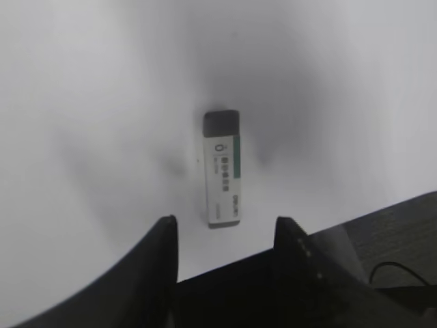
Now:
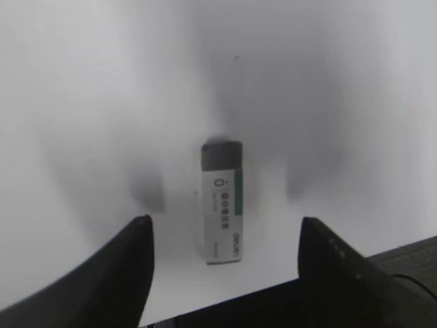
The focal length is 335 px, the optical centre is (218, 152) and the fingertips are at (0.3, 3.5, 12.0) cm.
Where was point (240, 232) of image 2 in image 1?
[238, 194]
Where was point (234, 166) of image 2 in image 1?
[232, 132]
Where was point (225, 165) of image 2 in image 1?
[225, 131]
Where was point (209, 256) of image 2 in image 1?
[212, 217]
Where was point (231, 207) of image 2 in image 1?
[231, 171]
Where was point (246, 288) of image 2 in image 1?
[243, 250]
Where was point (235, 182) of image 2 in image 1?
[233, 148]
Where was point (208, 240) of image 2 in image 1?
[211, 202]
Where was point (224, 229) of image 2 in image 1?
[224, 191]
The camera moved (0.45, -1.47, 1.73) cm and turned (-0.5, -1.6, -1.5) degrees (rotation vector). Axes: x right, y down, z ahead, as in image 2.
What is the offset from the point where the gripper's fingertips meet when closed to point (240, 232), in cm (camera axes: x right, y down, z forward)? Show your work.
Same point in image 1: (238, 194)
Lens distortion: small
Corrected for the turn = (238, 194) rotated by (0.5, 1.6, 1.5) degrees = (246, 192)
Shift in y = 192 − 232 = -40 px
Pixels from centre = 192 − 152 = 40 px
Depth = (focal length × move down − pixels from centre × move ahead) / shift = (335 × (-1.47) − 40 × 1.73) / (-40) = (-492.45 − 69.2) / (-40) = -561.65 / (-40) = 14.0 cm
Right of the camera = (x − centre x) × depth / focal length = (240 − 218) × 14.0 / 335 = 0.9 cm
Down from the camera = (y − centre y) × depth / focal length = (232 − 152) × 14.0 / 335 = 3.3 cm
From the fingertips = (right, down, depth) − fingertips = (0.9, 3.3, 14.0) − (0.3, 3.5, 12.0) = (0.6, -0.2, 2.0) cm
Is that point where the fingertips would close? no
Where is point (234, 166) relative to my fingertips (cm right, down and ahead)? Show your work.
Same point in image 1: (232, 132)
Lens distortion: small
Corrected for the turn = (232, 132) rotated by (0.5, 1.6, 1.5) degrees = (242, 130)
Shift in y = 130 − 166 = -36 px
Pixels from centre = 130 − 152 = -22 px
Depth = (focal length × move down − pixels from centre × move ahead) / shift = (335 × (-1.47) − (-22) × 1.73) / (-36) = (-492.45 − (-38.06)) / (-36) = -454.39 / (-36) = 12.6 cm
Right of the camera = (x − centre x) × depth / focal length = (234 − 218) × 12.6 / 335 = 0.6 cm
Down from the camera = (y − centre y) × depth / focal length = (166 − 152) × 12.6 / 335 = 0.5 cm
From the fingertips = (right, down, depth) − fingertips = (0.6, 0.5, 12.6) − (0.3, 3.5, 12.0) = (0.3, -3.0, 0.6) cm
Is that point where the fingertips would close? no
